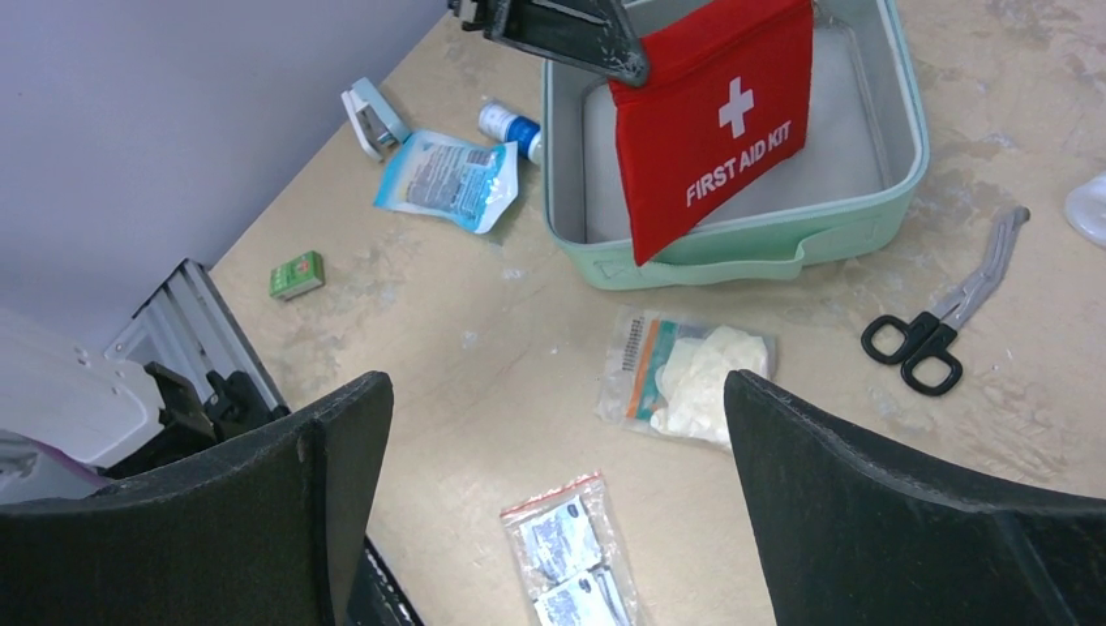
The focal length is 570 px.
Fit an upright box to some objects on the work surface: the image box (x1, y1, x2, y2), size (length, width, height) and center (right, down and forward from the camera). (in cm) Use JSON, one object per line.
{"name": "blue white packet", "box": [374, 129, 519, 233], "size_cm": [16.3, 8.8, 2.1], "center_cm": [-10.4, -13.2, 56.8]}

